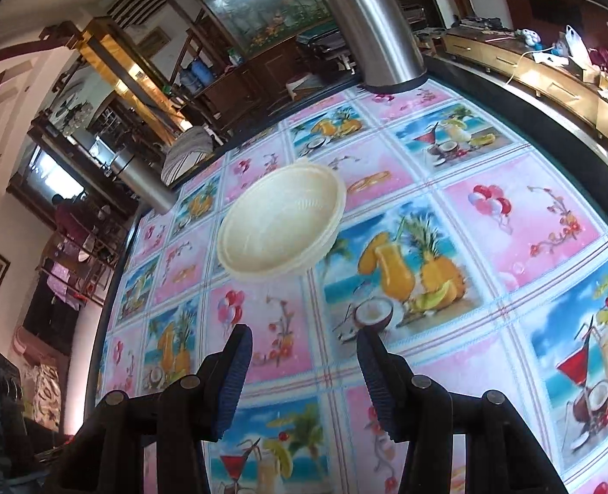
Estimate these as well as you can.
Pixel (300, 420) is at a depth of 17.8 cm.
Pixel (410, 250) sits 22.1 cm from the camera.
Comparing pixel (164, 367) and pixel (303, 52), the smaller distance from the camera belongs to pixel (164, 367).
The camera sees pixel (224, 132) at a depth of 181.0 cm.
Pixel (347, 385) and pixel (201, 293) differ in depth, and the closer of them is pixel (347, 385).
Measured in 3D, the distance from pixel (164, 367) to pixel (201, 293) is 11.3 cm.
